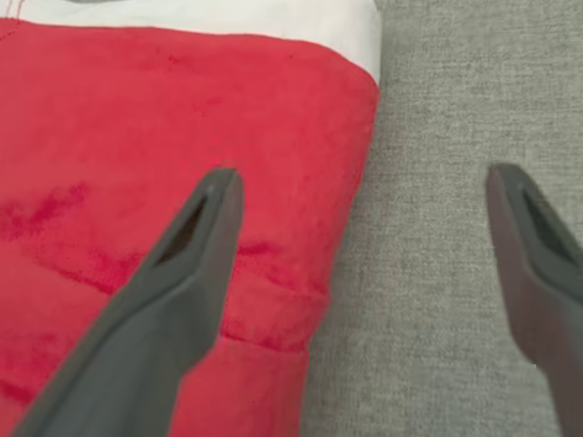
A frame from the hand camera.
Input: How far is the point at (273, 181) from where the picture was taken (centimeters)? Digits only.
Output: 16.0
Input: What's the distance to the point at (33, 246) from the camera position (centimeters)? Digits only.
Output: 17.3
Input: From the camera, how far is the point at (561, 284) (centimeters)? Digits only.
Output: 7.9
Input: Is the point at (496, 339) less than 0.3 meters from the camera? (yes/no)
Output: yes
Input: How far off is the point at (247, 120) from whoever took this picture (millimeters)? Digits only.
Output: 170
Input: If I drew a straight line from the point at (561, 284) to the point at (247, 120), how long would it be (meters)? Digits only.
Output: 0.109
